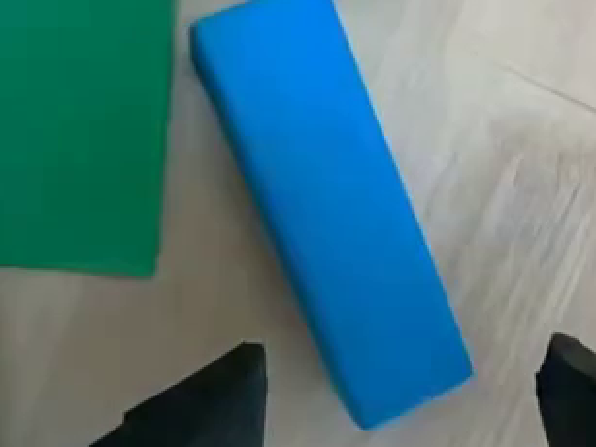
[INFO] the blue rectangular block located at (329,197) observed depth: 11cm
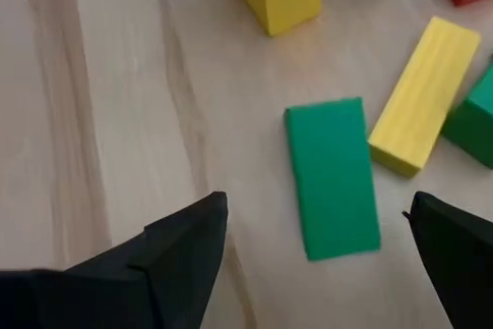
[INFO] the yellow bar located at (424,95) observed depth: 14cm
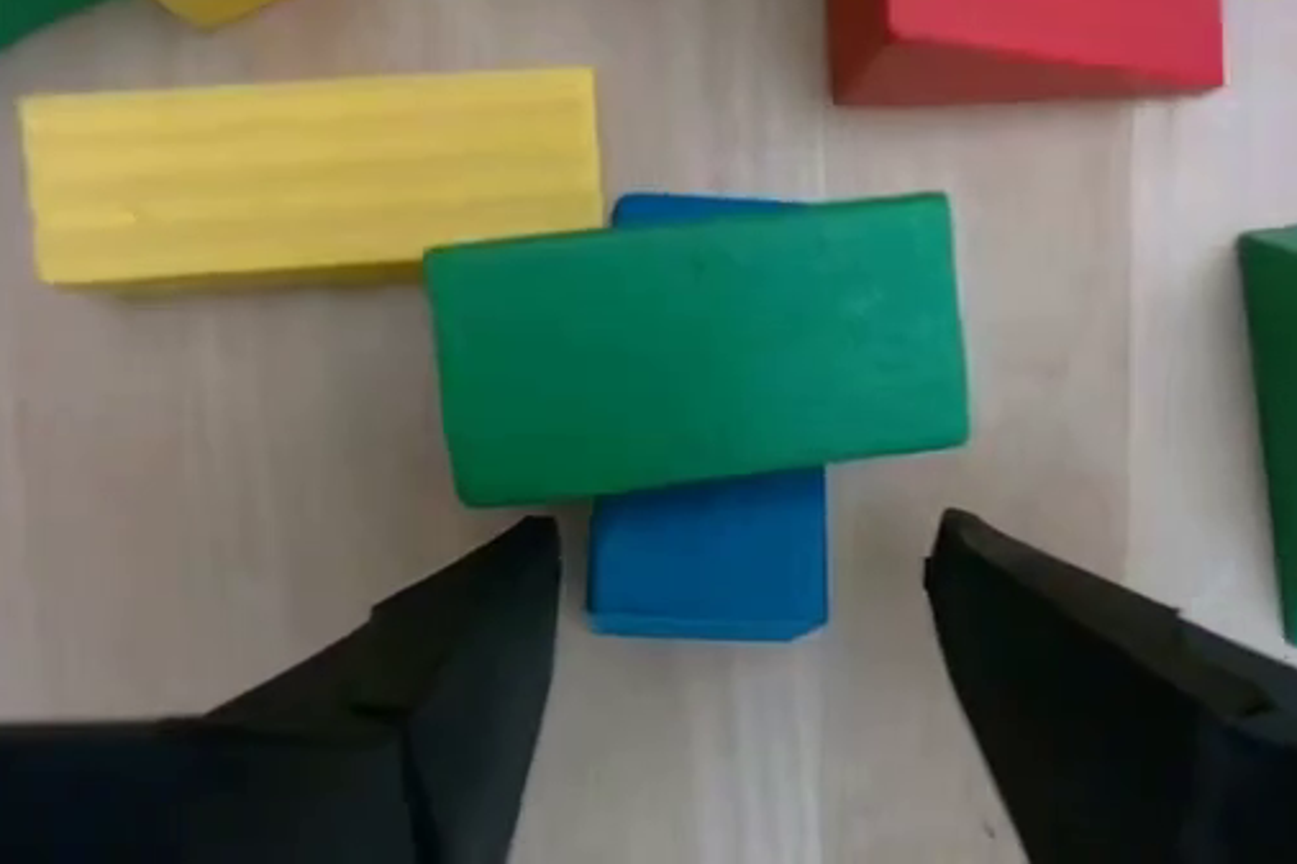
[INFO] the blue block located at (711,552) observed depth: 10cm
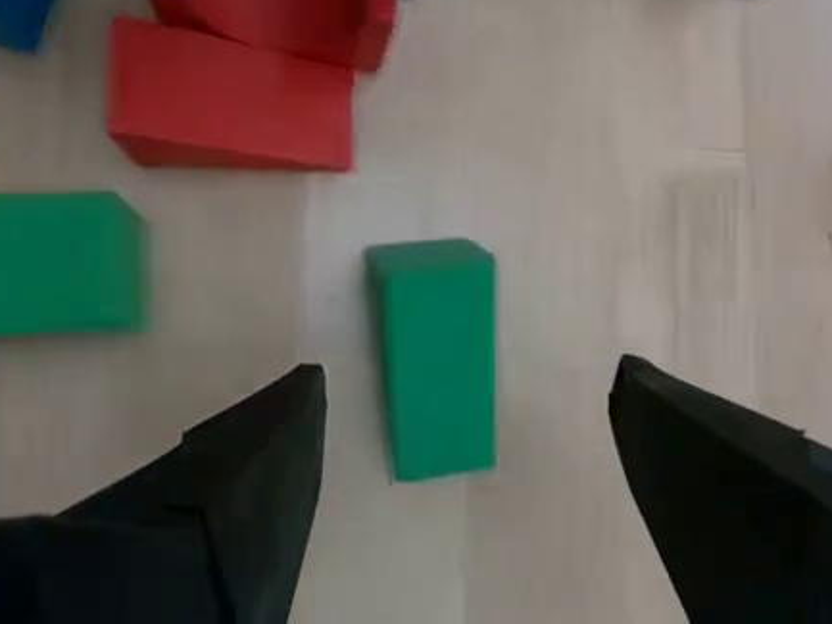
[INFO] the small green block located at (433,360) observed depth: 16cm
